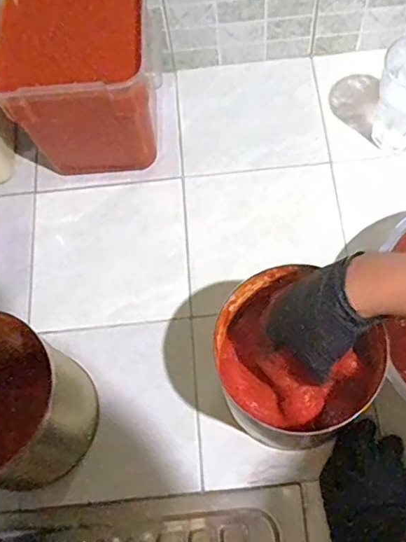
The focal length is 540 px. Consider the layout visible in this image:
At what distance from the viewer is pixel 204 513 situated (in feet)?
1.88

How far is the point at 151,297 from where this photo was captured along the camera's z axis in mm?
672

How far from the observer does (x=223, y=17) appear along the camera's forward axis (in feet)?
2.39

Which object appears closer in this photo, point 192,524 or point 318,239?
point 192,524

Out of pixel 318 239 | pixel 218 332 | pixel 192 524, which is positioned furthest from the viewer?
pixel 318 239

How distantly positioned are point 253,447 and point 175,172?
14.73 inches

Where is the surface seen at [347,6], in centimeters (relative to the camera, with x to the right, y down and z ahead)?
(19.3, -35.2, 72.1)

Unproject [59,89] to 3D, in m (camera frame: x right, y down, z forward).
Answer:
(-0.150, -0.190, 0.581)

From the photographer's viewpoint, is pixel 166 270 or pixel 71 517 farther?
pixel 166 270

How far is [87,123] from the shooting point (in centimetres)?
63.2

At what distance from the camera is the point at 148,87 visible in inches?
24.17

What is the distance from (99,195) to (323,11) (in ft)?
1.28

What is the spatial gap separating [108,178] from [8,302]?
0.21 meters

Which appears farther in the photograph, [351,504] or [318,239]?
[318,239]

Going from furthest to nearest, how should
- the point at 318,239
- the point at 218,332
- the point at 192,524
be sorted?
the point at 318,239
the point at 192,524
the point at 218,332

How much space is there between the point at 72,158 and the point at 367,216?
39.3 cm

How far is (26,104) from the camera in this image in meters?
0.60

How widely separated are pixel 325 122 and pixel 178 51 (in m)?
0.23

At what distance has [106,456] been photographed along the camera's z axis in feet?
1.97

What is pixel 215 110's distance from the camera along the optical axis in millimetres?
777

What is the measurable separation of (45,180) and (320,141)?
379mm

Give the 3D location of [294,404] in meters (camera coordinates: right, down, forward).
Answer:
(0.087, 0.127, 0.506)

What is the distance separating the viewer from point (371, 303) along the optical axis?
0.38 metres
